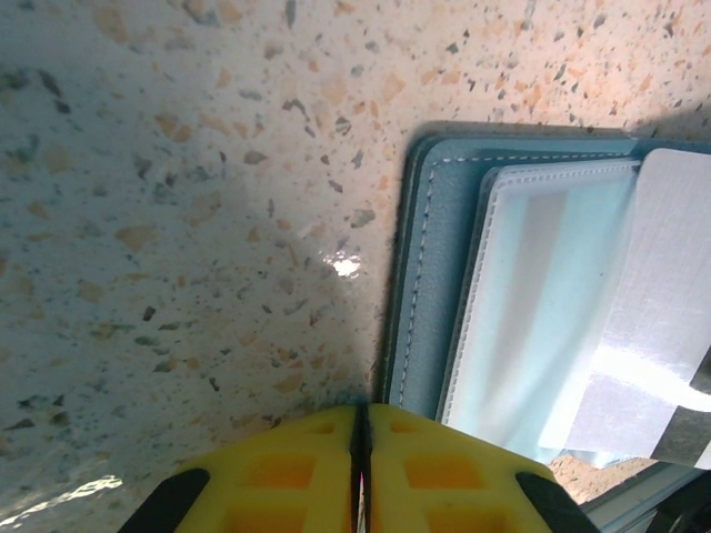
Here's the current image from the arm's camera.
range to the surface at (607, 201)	4 in
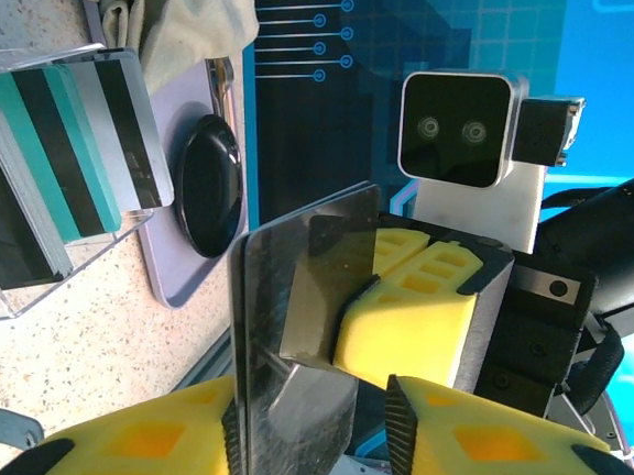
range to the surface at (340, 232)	4 in
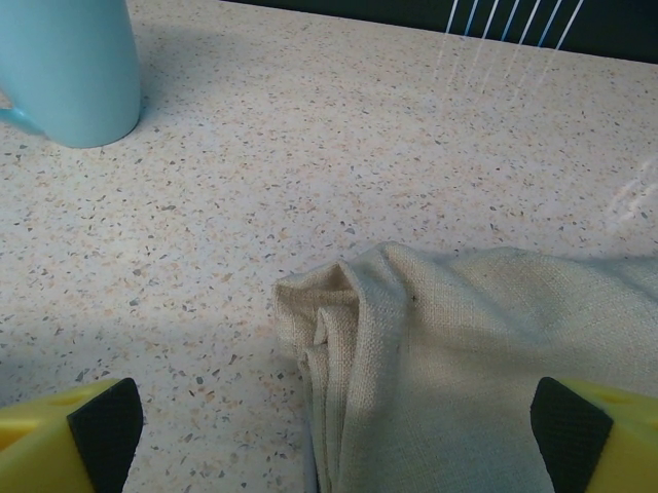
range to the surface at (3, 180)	9 in
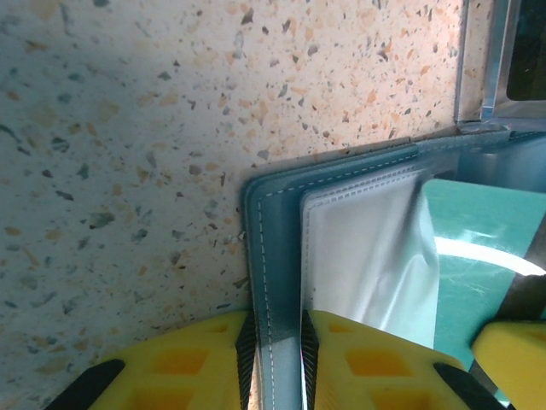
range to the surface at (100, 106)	2 in
